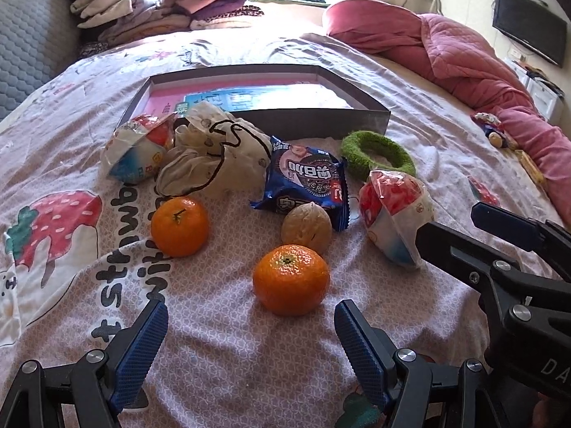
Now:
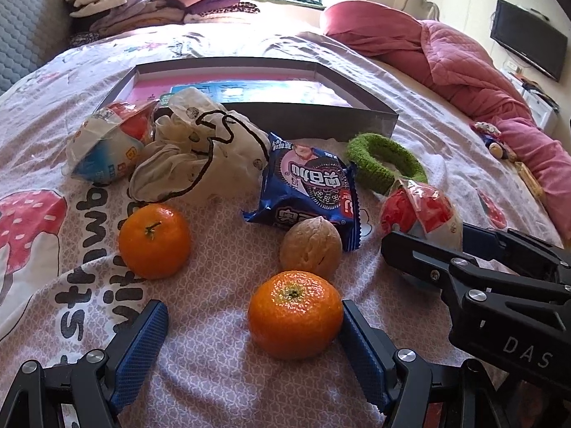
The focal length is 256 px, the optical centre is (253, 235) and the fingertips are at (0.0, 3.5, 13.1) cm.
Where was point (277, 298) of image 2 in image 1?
[274, 264]
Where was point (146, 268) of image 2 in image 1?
[173, 248]
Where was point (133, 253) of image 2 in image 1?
[163, 237]
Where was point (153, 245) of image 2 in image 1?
[179, 229]
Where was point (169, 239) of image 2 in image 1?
[192, 223]
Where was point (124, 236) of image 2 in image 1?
[154, 223]
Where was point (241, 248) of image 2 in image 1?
[250, 230]
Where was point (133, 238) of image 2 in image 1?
[163, 224]
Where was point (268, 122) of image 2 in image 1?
[275, 124]
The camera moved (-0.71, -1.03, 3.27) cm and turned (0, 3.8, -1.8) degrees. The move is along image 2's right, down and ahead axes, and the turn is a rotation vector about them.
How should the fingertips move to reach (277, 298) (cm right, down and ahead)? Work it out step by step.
Same point in image 1: (274, 264)
Lens distortion: small
With the camera's turn undone = (274, 264) rotated by (0, -3.8, 1.8) degrees = (256, 264)
Shift in y = 264 − 298 = -34 px
Pixels from centre = 264 − 235 = 29 px
Depth = (focal length × move down − pixels from centre × move ahead) ÷ shift = (256 × (-1.03) − 29 × 3.27) ÷ (-34) = (-263.68 − 94.83) ÷ (-34) = -358.51 ÷ (-34) = 10.5 cm
Right of the camera = (x − centre x) × depth ÷ focal length = (277 − 253) × 10.5 ÷ 256 = 1.0 cm
Down from the camera = (y − centre y) × depth ÷ focal length = (298 − 235) × 10.5 ÷ 256 = 2.6 cm
From the fingertips = (right, down, depth) − fingertips = (1.0, 2.6, 10.5) − (0.0, 3.5, 13.1) = (1.0, -0.9, -2.6) cm
Between the fingers? maybe
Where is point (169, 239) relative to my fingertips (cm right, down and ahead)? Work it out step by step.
Same point in image 1: (192, 223)
Lens distortion: small
With the camera's turn undone = (192, 223) rotated by (0, -3.8, 1.8) degrees = (174, 221)
Shift in y = 221 − 239 = -18 px
Pixels from centre = 221 − 235 = -14 px
Depth = (focal length × move down − pixels from centre × move ahead) ÷ shift = (256 × (-1.03) − (-14) × 3.27) ÷ (-18) = (-263.68 − (-45.78)) ÷ (-18) = -217.9 ÷ (-18) = 12.1 cm
Right of the camera = (x − centre x) × depth ÷ focal length = (169 − 253) × 12.1 ÷ 256 = -4.0 cm
Down from the camera = (y − centre y) × depth ÷ focal length = (239 − 235) × 12.1 ÷ 256 = 0.2 cm
From the fingertips = (right, down, depth) − fingertips = (-4.0, 0.2, 12.1) − (0.0, 3.5, 13.1) = (-4.0, -3.3, -1.0) cm
Between the fingers? no
